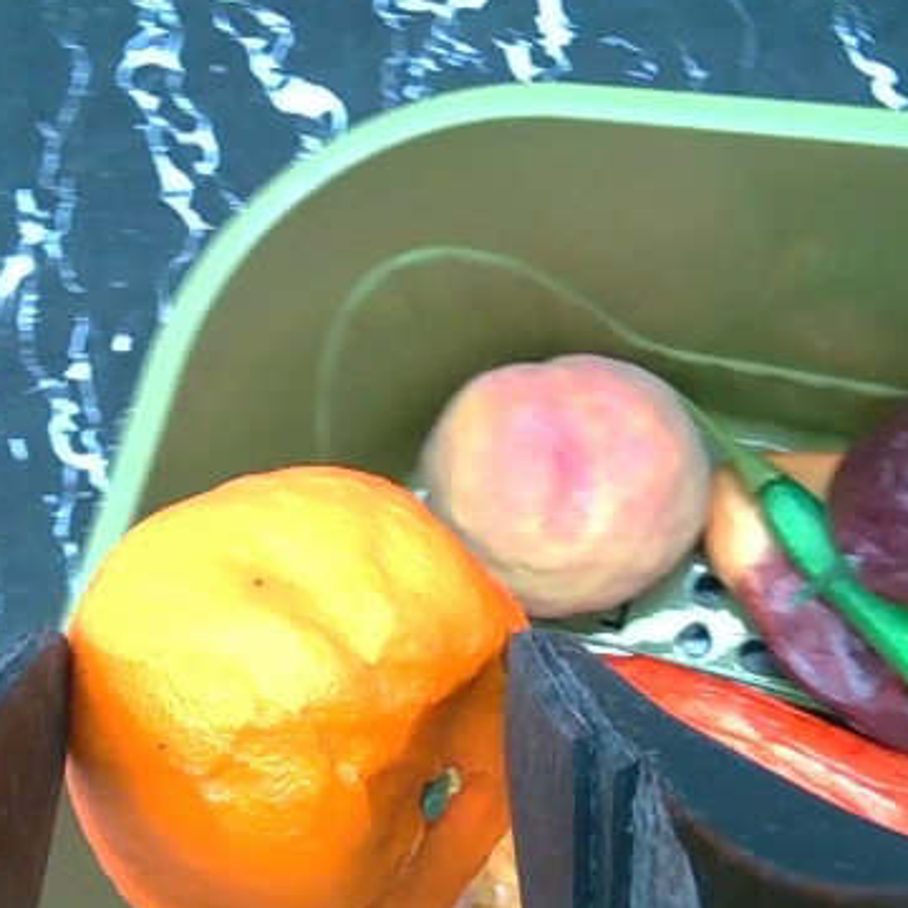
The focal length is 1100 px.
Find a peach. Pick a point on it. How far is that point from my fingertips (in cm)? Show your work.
Where the fingertips would meet: pixel (291, 649), depth ≈ 14.9 cm
Peach: pixel (561, 472), depth ≈ 28.1 cm
Forward = object depth − fingertip depth = 28.1 − 14.9 = 13.2 cm
Right of the fingertips ≈ 6.2 cm
Down from the fingertips ≈ -3.0 cm
Total distance = √(forward² + right² + down²) = √(13.2² + 6.2² + (-3.0)²) = 14.9 cm
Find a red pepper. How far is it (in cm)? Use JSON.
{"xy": [889, 788], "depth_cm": 27.9}
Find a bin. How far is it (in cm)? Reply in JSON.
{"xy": [866, 248], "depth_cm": 23.2}
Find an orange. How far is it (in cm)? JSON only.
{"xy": [293, 624], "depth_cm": 13.2}
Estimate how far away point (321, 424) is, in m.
0.293
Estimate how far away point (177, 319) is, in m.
0.231
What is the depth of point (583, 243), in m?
0.262
